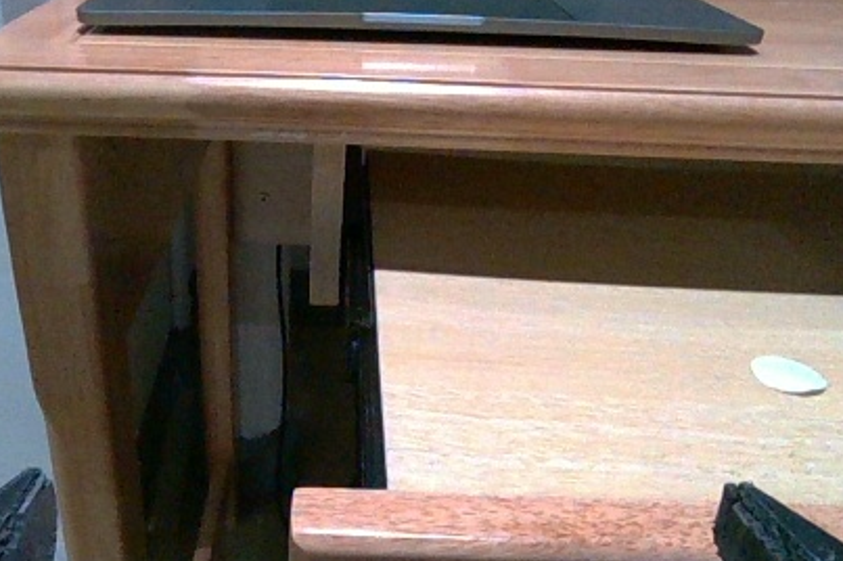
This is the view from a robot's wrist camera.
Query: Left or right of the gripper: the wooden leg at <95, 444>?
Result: left
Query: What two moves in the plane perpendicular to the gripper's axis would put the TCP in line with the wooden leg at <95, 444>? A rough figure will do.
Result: left by 116 mm, then down by 187 mm
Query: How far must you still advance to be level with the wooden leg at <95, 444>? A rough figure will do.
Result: 256 mm
